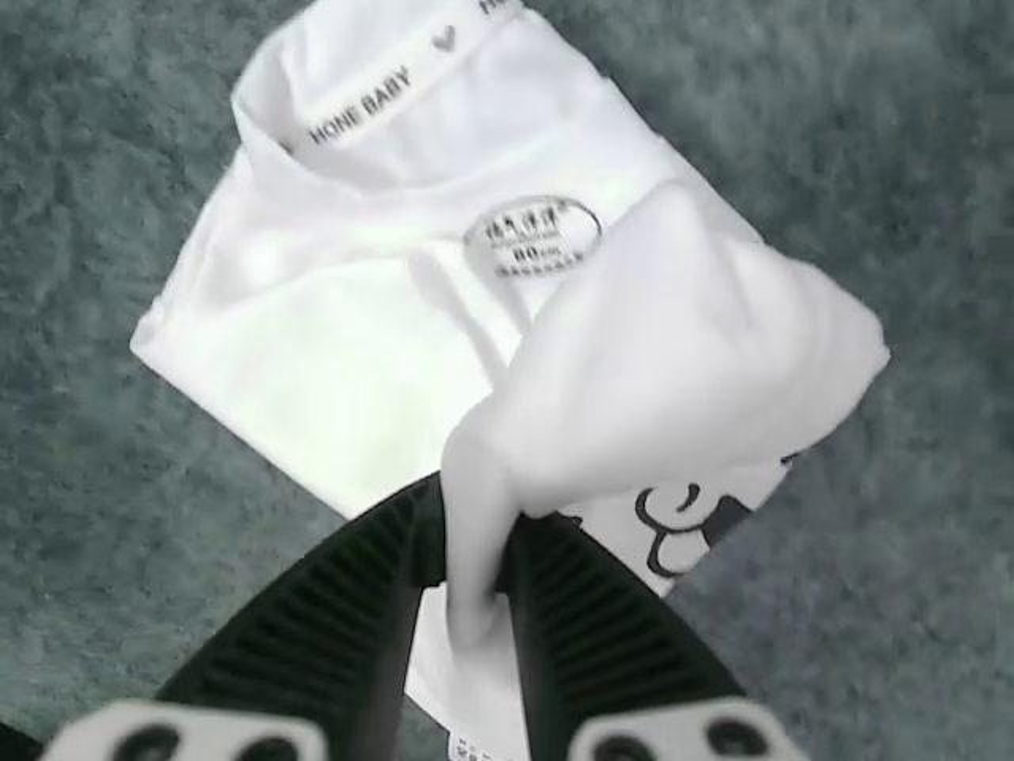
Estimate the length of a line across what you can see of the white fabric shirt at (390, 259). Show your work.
Physical size ≈ 12.4 cm
Edge pixels: (222, 422), (591, 65)
Size in the image = √((591 − 222)² + (422 − 65)²) = 513 px
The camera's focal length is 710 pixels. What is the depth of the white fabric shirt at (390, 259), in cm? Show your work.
Distance from the camera = focal length × physical size / size in the image = 710 × 12.4 / 513 = 17.2 cm
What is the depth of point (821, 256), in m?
0.19
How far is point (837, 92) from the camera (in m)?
0.18
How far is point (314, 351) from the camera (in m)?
0.18
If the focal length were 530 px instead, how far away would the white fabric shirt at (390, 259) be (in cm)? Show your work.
Distance from the camera = focal length × physical size / size in the image = 530 × 12.4 / 513 = 12.8 cm
